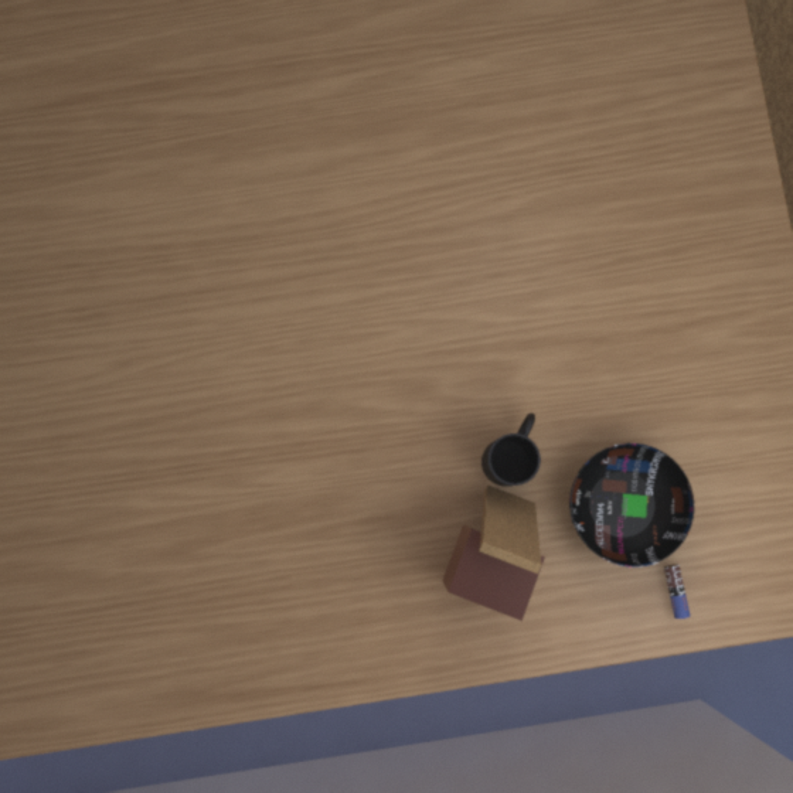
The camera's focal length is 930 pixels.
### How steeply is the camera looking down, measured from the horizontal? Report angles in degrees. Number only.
84

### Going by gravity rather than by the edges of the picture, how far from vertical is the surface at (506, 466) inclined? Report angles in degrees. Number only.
90

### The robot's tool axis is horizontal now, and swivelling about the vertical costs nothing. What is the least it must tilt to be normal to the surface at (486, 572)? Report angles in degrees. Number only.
90

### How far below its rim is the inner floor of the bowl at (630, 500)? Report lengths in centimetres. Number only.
5.8

